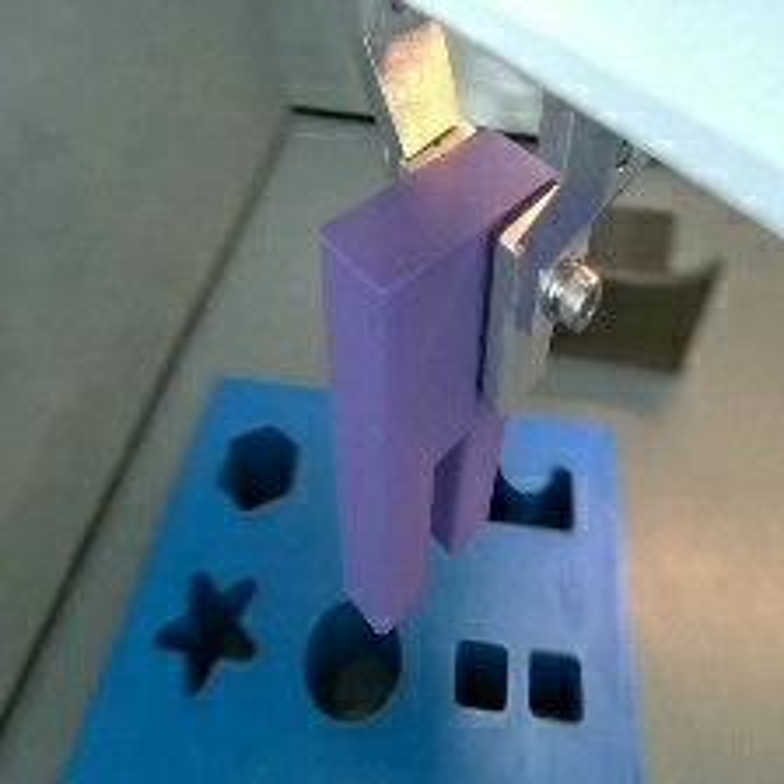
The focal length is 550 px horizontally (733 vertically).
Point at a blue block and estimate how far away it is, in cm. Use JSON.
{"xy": [502, 750], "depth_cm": 22.6}
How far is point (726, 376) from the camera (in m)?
0.406
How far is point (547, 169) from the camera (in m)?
0.131
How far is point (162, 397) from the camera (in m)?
0.381
